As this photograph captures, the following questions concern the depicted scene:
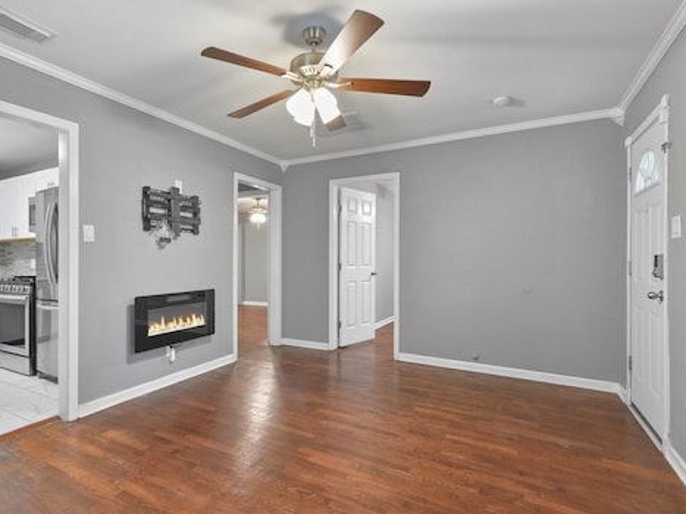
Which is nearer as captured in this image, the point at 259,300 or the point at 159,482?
the point at 159,482

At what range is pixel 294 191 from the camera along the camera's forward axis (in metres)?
5.39

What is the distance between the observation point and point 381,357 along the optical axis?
4.91 meters

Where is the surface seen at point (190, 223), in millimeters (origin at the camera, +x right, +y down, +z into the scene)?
(-1571, -337, 3880)

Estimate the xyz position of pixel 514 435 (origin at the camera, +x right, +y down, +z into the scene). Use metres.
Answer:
(1.16, 1.23, 2.91)

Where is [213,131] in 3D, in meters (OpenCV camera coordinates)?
(-1.41, -1.35, 4.11)

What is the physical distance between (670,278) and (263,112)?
10.6ft

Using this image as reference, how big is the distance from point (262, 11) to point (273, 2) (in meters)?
0.10

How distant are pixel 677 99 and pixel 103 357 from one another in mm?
4317

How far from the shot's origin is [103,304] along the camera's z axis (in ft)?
10.0

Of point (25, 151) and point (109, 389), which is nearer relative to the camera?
point (109, 389)

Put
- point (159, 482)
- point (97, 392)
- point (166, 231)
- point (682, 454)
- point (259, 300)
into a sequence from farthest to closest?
1. point (259, 300)
2. point (166, 231)
3. point (97, 392)
4. point (682, 454)
5. point (159, 482)

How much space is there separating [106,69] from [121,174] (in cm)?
83

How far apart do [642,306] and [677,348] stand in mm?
788

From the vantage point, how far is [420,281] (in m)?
4.73

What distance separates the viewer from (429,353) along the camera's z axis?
4676mm

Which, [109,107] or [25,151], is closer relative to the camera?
[109,107]

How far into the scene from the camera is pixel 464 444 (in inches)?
108

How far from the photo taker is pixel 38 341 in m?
3.68

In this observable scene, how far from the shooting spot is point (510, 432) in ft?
9.70

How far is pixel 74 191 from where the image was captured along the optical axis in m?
2.79

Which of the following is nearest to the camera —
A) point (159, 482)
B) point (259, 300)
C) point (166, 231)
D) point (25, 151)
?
point (159, 482)

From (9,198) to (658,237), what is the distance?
6.72 metres
